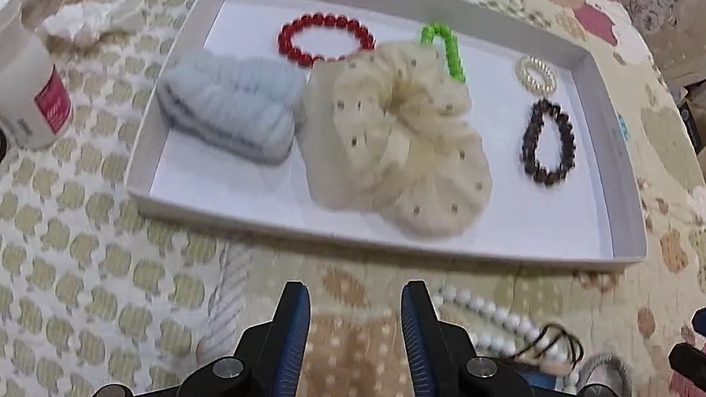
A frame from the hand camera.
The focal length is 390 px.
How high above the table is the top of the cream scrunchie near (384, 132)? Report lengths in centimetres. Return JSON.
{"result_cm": 4.3}
